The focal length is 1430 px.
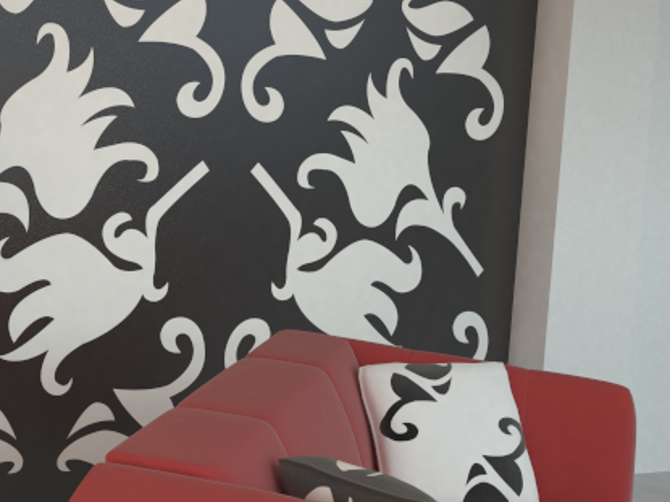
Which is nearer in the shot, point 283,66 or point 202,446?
point 202,446

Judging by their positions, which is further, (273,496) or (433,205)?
(433,205)

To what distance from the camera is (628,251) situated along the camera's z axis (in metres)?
5.20

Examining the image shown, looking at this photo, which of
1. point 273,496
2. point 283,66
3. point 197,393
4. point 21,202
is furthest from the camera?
point 283,66

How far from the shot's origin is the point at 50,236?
4296 mm

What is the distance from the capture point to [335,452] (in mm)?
3067

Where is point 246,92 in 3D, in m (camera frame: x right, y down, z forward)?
(-0.28, -0.51, 4.56)

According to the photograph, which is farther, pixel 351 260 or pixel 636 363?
pixel 636 363

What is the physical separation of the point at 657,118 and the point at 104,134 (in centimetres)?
225

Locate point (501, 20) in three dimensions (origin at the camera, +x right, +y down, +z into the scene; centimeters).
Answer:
(59, -82, 503)

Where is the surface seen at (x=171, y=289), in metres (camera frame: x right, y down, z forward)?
(-0.51, 0.12, 4.52)

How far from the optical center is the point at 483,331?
5.16m

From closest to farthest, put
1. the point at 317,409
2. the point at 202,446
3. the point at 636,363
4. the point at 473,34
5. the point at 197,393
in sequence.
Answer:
the point at 202,446
the point at 197,393
the point at 317,409
the point at 473,34
the point at 636,363

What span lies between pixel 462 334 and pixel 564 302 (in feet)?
1.23

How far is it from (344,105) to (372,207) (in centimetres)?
36

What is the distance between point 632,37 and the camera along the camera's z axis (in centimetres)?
509

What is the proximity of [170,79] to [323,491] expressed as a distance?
222cm

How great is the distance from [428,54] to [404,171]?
41cm

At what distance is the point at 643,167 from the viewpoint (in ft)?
17.0

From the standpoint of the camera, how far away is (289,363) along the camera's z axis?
3.29 meters

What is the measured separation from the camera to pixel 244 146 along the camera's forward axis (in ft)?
15.0

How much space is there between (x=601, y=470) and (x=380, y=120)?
1.68 m

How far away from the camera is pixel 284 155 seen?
466 cm
